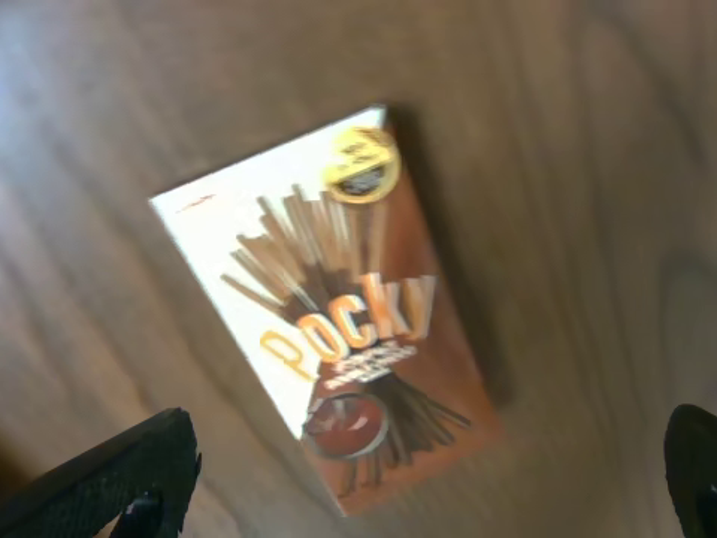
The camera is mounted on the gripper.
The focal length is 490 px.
Aligning the TCP with the Pocky box near (329, 299) requires a shift to the left.
The fingertips would draw level with the Pocky box near (329, 299) after a forward move of 3.0 in.
